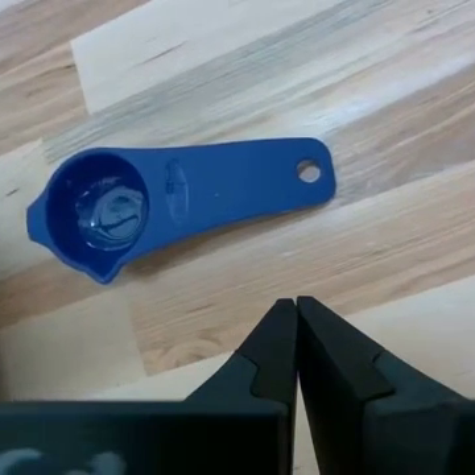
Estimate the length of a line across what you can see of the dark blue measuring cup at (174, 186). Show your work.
Real span ≈ 13.1 cm
Edges: (31, 240), (309, 137)
Span in pixels = sqrt((309 - 31)^2 + (240 - 137)^2) = 296 px
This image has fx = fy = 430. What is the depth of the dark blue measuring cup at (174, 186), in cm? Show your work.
Distance from the camera = focal length * real span / span in pixels = 430 * 13.1 / 296 = 19.0 cm
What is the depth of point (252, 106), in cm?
19.7
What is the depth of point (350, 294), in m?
0.180
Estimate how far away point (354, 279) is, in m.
0.180
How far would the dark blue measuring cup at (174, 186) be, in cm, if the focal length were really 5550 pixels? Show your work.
Distance from the camera = focal length * real span / span in pixels = 5550 * 13.1 / 296 = 245.6 cm
